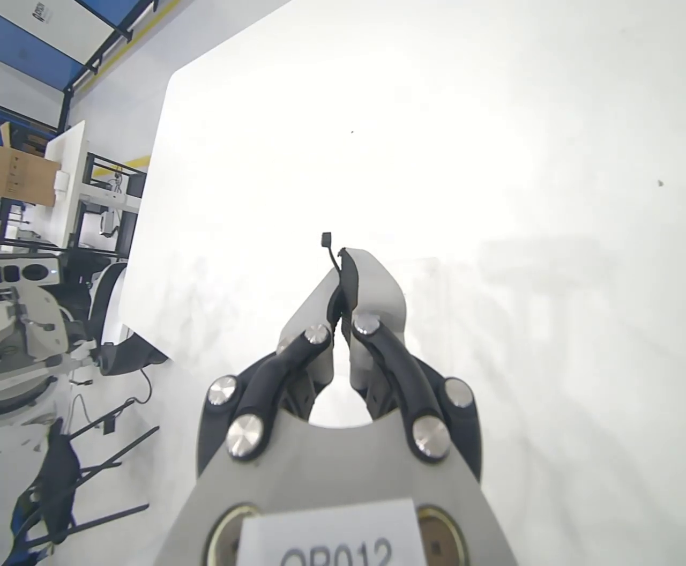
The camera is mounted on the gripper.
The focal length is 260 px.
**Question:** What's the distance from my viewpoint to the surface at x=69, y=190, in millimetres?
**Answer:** about 1097mm

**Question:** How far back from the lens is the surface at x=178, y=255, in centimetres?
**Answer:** about 44.6cm

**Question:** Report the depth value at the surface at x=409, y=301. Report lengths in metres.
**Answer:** about 0.221m

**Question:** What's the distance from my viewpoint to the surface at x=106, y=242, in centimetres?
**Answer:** about 207.1cm

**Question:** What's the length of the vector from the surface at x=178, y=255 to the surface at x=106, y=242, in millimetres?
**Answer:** about 2429mm

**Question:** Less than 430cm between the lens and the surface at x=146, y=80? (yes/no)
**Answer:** yes

